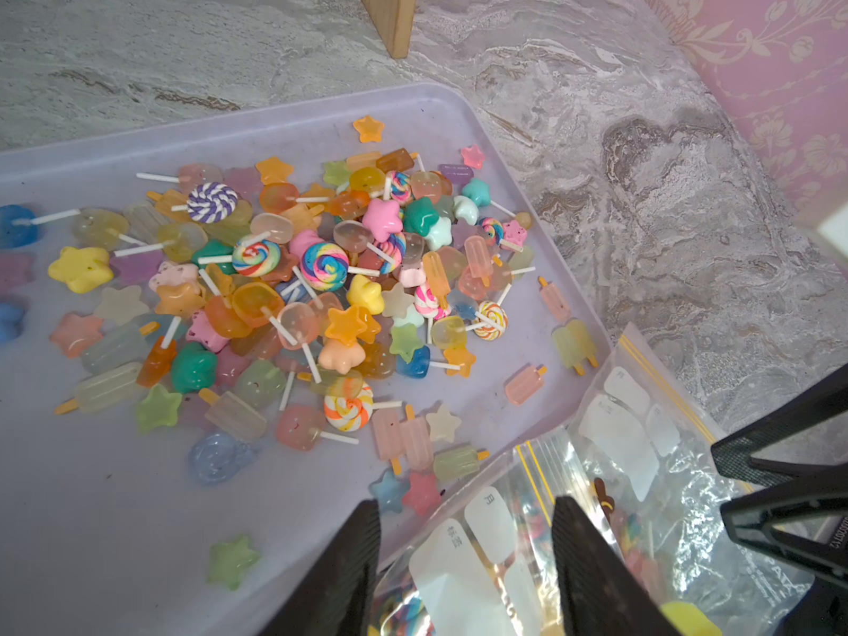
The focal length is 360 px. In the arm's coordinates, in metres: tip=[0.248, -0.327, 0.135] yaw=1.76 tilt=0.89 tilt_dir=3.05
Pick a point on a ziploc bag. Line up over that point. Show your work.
Ziploc bag: at (474, 575)
Going straight down, the gripper lands at: (400, 487)
Offset right in the picture ≈ 0.026 m
Offset up in the picture ≈ -0.029 m
Picture right, in the arm's axes = (cos(yaw), sin(yaw)) = (cos(1.76), sin(1.76)) = (-0.188, 0.982)
Picture up, in the arm's axes = (-sin(yaw), cos(yaw)) = (-0.982, -0.188)
Move = offset right × picture right + offset up × picture up = 0.026 × (-0.188, 0.982) + (-0.029) × (-0.982, -0.188) = (0.024, 0.031) m
New position = tip + move = (0.248, -0.327) + (0.024, 0.031) = (0.272, -0.296) m
Distance to move = √(0.024² + 0.031²) = 0.039 m
Already lined up (within 0.02 m)? 0.039 ≥ 0.02, so no
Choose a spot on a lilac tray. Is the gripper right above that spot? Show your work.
Lilac tray: at (92, 528)
Going straight down, the gripper lands at: (400, 487)
Offset right in the picture ≈ -0.135 m
Offset up in the picture ≈ -0.014 m
Picture right, in the arm's axes = (cos(yaw), sin(yaw)) = (cos(1.76), sin(1.76)) = (-0.188, 0.982)
Picture up, in the arm's axes = (-sin(yaw), cos(yaw)) = (-0.982, -0.188)
Move = offset right × picture right + offset up × picture up = -0.135 × (-0.188, 0.982) + (-0.014) × (-0.982, -0.188) = (0.039, -0.130) m
New position = tip + move = (0.248, -0.327) + (0.039, -0.130) = (0.287, -0.457) m
Distance to move = √(0.039² + (-0.130)²) = 0.136 m
Lined up (within 0.02 m)? 0.136 ≥ 0.02, so no
